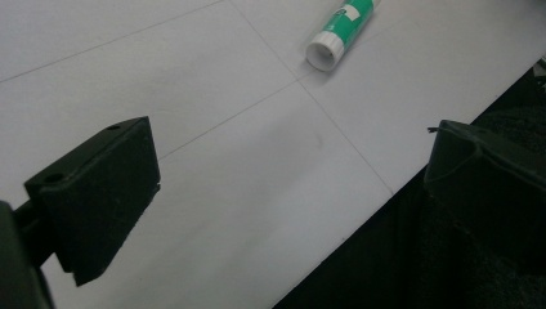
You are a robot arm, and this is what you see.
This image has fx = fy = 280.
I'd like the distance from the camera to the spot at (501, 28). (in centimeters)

28.4 centimeters

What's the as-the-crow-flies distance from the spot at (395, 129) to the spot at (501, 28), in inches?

7.6 inches

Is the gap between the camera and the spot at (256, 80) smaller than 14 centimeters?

no

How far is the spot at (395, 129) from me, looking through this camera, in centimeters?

21.2 centimeters

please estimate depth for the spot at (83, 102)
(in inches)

6.8 inches

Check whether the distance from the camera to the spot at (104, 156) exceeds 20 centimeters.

no

